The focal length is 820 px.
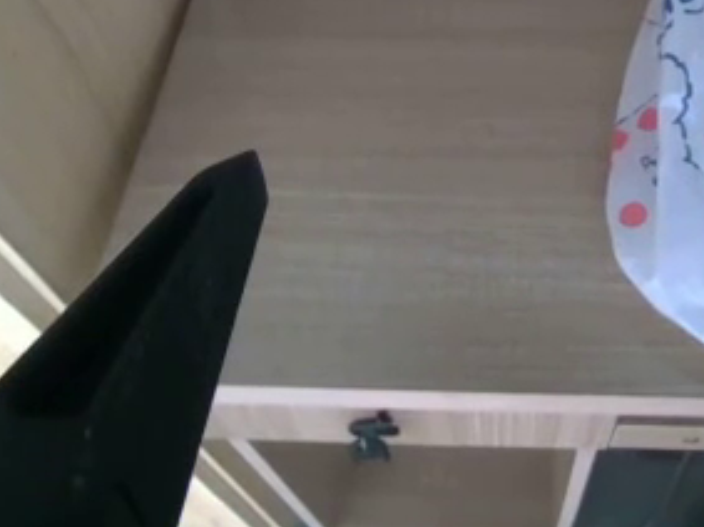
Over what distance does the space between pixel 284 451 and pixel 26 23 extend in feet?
1.508

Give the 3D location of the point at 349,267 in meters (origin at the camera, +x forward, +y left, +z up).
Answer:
(0.506, 0.001, -0.002)

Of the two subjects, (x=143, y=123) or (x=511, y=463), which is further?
(x=511, y=463)

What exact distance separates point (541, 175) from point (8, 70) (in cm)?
30.9

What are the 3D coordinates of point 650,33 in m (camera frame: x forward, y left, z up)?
(0.499, -0.189, 0.147)

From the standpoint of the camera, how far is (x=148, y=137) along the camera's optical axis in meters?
0.578

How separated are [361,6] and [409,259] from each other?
226 millimetres

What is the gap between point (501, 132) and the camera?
54.5 cm

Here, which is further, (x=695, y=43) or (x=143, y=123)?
(x=143, y=123)

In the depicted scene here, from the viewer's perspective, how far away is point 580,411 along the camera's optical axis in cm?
45.4

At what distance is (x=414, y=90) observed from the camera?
22.52 inches

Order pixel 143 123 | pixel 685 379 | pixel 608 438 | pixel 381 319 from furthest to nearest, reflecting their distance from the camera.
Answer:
1. pixel 143 123
2. pixel 608 438
3. pixel 381 319
4. pixel 685 379

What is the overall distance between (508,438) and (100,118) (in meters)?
0.342

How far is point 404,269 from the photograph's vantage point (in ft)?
1.641

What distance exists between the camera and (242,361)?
19.07 inches

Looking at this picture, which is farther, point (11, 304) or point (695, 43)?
point (11, 304)

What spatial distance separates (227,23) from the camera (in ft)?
2.057

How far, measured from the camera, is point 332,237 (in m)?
0.519

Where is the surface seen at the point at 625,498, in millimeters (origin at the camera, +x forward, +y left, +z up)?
(1083, -364, -316)

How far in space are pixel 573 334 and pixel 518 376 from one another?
4.1cm

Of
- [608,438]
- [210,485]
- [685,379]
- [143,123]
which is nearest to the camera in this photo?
[685,379]

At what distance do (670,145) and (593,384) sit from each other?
0.463 ft

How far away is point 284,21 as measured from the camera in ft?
2.037
